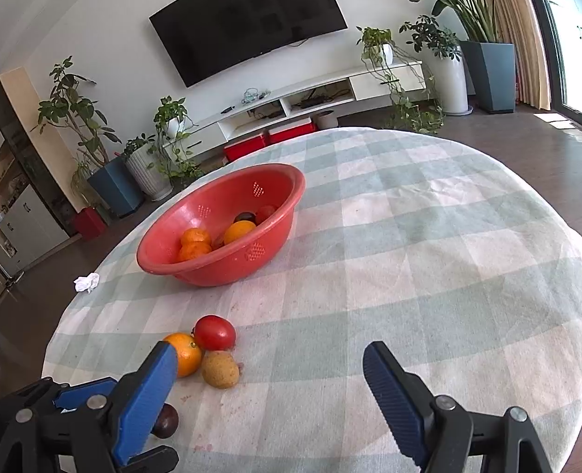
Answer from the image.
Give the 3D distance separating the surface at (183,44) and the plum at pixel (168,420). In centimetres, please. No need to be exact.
246

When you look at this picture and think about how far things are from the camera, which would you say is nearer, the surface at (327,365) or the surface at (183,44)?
surface at (327,365)

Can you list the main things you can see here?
colander, round fruits, table, tablecloth, television, potted plants, white TV stand, gripper

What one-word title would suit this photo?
Fruit

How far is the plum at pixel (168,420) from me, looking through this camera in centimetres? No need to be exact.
15

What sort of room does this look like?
a living room

